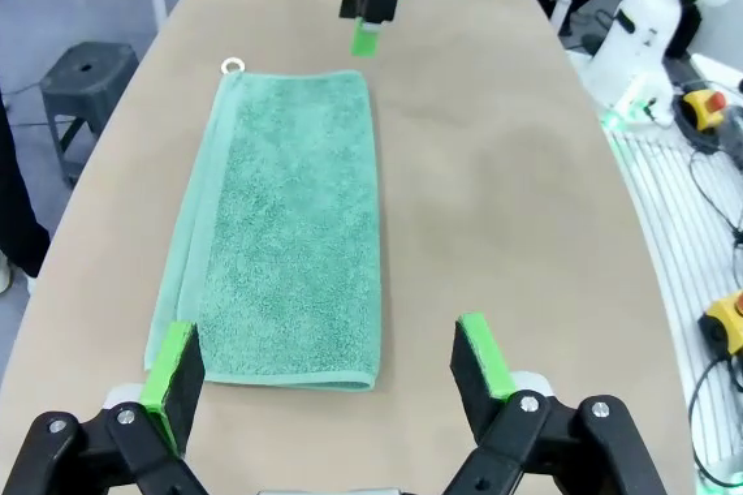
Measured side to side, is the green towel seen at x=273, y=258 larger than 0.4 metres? no
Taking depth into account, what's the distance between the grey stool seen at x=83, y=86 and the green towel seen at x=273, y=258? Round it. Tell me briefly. Roughly 1.11 metres.
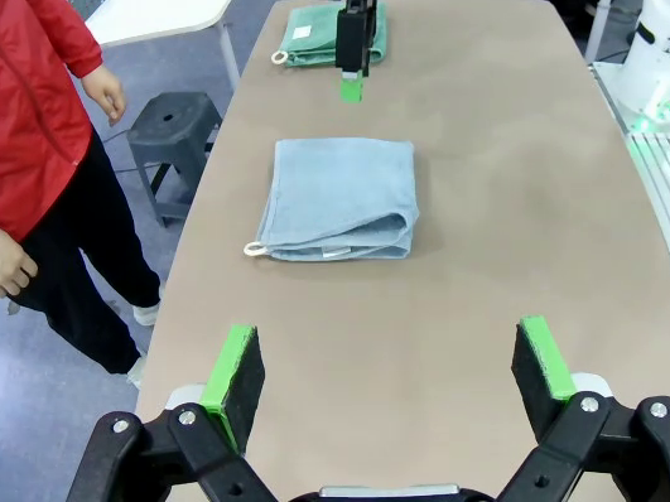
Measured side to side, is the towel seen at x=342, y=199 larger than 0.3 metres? no
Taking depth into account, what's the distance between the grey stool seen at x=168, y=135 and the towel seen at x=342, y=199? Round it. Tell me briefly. Roughly 1.03 metres.
